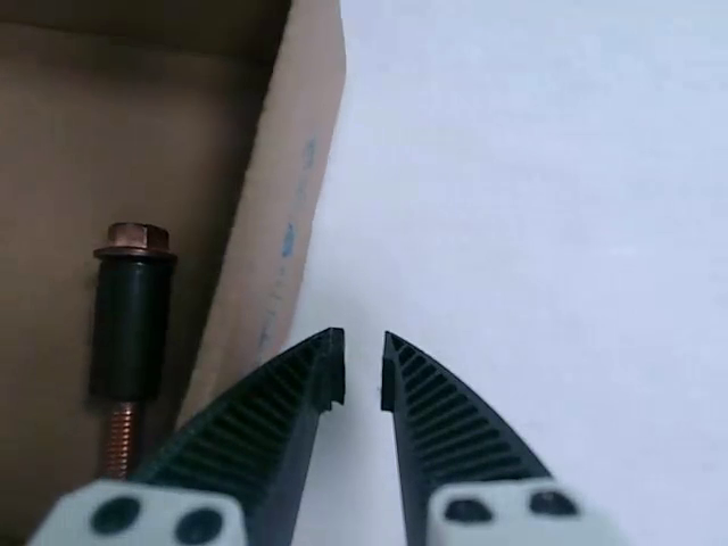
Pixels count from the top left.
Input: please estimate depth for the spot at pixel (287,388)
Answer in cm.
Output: About 11.0cm
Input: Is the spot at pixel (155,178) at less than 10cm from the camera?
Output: No
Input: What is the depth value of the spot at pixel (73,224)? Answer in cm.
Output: About 20.1cm
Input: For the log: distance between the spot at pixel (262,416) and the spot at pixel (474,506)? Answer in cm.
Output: About 4.5cm
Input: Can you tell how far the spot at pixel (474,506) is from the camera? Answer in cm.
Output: About 7.8cm
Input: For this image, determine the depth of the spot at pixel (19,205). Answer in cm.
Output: About 20.1cm
